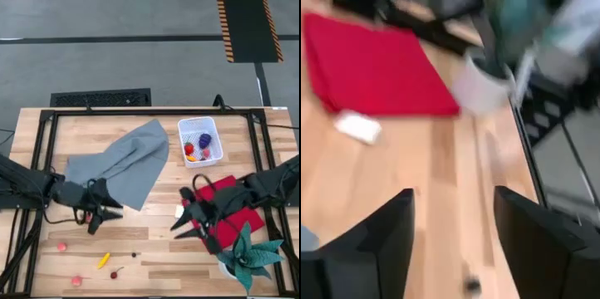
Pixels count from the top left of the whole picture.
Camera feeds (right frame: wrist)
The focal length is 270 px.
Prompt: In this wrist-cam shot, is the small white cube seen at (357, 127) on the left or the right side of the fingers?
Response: Left

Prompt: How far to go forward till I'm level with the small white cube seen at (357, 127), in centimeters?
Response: 24.2cm

